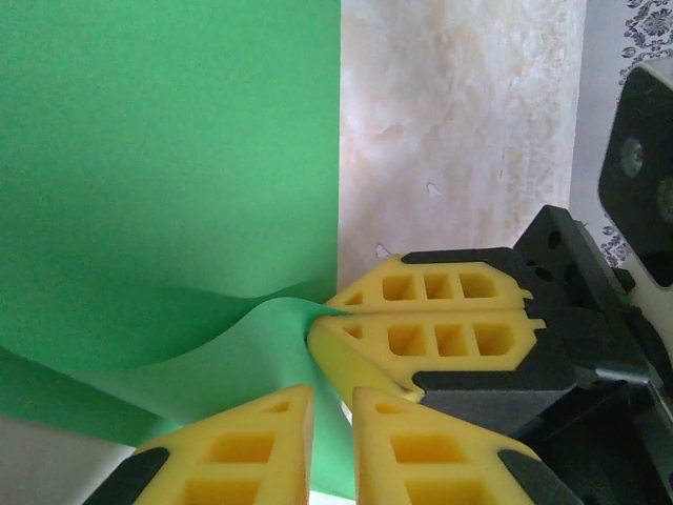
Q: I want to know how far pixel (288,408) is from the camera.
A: 79 mm
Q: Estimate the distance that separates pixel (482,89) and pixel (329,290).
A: 170 mm
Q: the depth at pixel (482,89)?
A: 239 mm
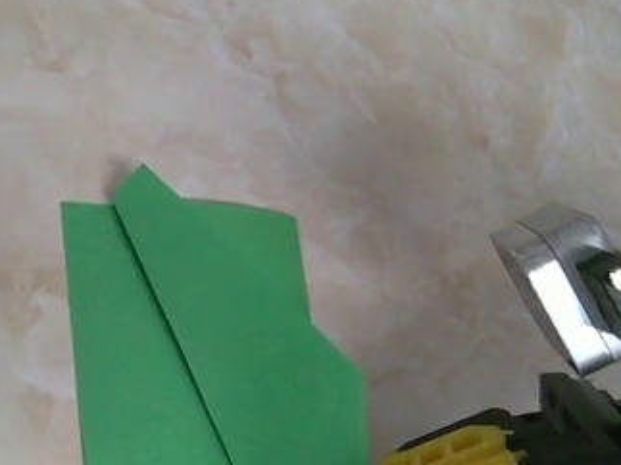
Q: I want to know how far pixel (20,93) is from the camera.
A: 232 mm
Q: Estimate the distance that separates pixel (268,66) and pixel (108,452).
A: 169 mm
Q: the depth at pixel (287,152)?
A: 306 mm
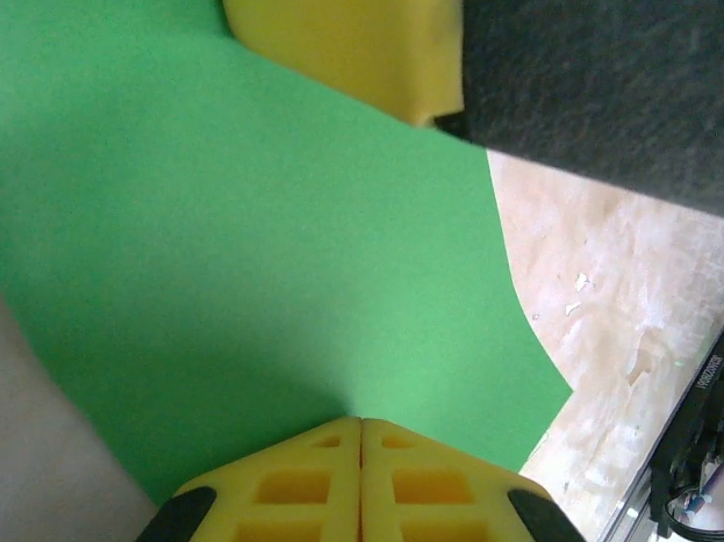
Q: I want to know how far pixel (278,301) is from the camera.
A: 78 mm
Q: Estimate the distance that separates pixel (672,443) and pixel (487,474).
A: 275 mm
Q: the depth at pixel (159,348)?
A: 66 mm
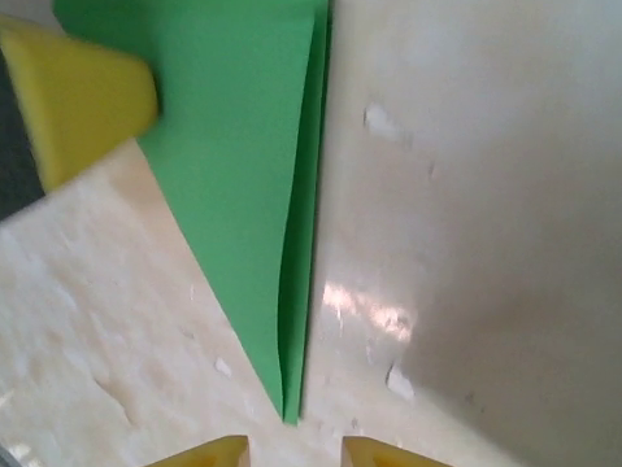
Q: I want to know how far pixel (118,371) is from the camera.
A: 175 mm
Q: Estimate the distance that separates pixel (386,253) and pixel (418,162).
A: 20 mm
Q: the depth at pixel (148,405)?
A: 168 mm
